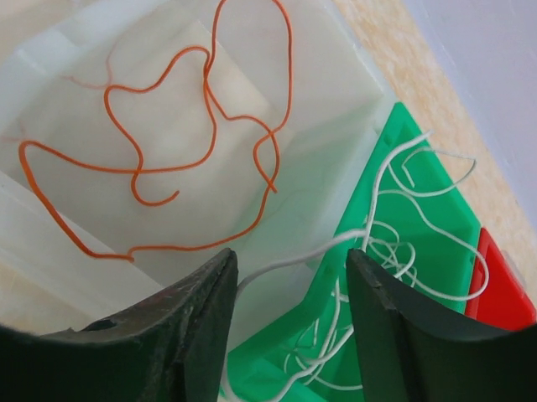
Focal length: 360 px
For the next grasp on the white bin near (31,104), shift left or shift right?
left
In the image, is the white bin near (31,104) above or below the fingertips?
above
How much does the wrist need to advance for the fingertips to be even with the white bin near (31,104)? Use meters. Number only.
0.007
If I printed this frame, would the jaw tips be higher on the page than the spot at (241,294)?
yes
